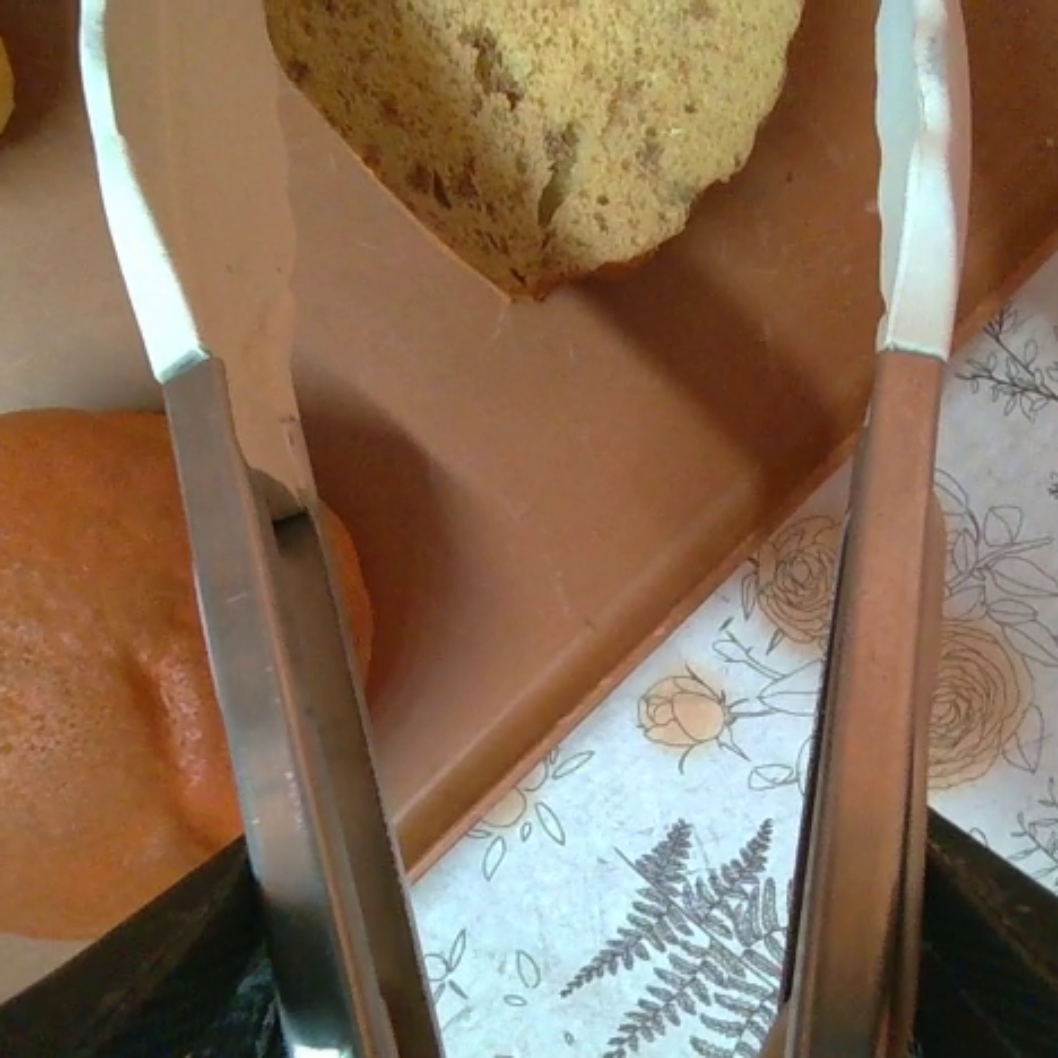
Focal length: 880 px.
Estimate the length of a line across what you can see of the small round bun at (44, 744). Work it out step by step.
Physical size: about 8.4 cm
Edge pixels: (44, 412), (44, 937)
Size in the image = 937 - 412 = 525 px
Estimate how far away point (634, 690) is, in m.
0.187
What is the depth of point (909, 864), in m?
0.076
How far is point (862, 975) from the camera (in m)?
0.073
